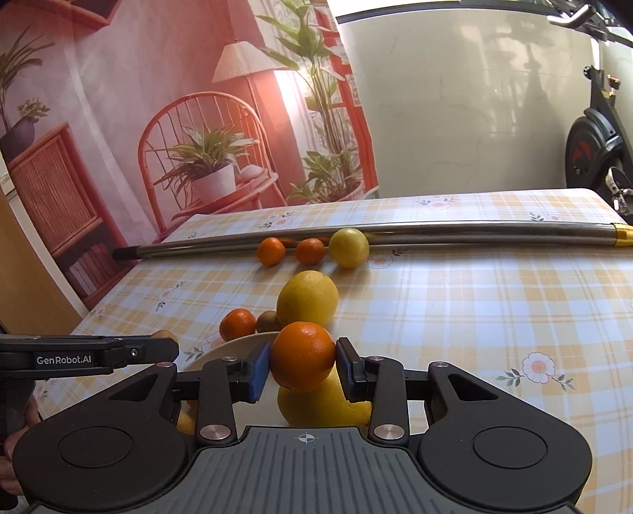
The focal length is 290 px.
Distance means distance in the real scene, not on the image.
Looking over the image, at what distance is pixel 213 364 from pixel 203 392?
0.062ft

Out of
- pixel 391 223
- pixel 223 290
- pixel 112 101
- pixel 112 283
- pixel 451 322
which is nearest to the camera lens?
pixel 451 322

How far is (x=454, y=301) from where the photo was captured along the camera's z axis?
0.257 meters

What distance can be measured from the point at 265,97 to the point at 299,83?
155 mm

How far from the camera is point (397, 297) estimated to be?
288 millimetres

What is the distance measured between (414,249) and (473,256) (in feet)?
0.244

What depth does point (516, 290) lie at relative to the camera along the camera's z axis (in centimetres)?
23.7

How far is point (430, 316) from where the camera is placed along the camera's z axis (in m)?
0.254

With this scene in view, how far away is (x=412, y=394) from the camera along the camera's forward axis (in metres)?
0.085

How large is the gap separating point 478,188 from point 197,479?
1529 millimetres

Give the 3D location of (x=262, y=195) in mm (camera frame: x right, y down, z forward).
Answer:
(-129, -261, 929)

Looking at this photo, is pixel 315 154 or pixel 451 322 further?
pixel 315 154

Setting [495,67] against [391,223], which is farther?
[495,67]

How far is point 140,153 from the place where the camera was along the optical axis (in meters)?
0.658

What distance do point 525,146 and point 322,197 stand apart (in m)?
1.012

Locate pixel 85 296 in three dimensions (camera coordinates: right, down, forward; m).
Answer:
(-0.604, 0.055, 0.663)

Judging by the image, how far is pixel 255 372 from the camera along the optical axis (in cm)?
10.1

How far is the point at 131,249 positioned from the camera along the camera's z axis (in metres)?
0.592

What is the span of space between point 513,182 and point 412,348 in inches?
54.21

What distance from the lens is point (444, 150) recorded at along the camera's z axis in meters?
1.165

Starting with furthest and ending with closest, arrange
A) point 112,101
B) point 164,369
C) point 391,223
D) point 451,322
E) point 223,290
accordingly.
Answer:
point 112,101 → point 223,290 → point 391,223 → point 451,322 → point 164,369

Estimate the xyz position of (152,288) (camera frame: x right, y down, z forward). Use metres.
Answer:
(-0.255, 0.020, 0.458)
